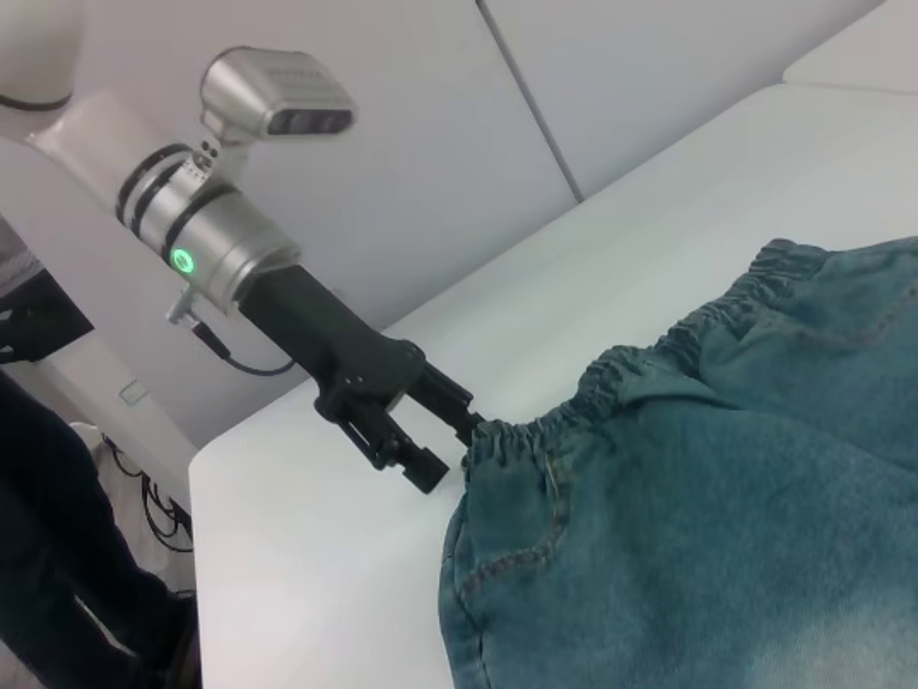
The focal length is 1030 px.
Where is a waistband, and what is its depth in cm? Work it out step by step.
Location: (667, 359)
Opposite edges: (493, 459), (826, 250)
Apparent span = sqrt((826 - 493)^2 + (459 - 250)^2) = 393 px
Real span: about 23.1 cm
Distance from the camera = focal length * real span / apparent span = 1030 * 23.1 / 393 = 60.5 cm
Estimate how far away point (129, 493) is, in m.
2.376
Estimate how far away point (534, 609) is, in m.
0.484
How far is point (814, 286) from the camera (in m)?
0.587
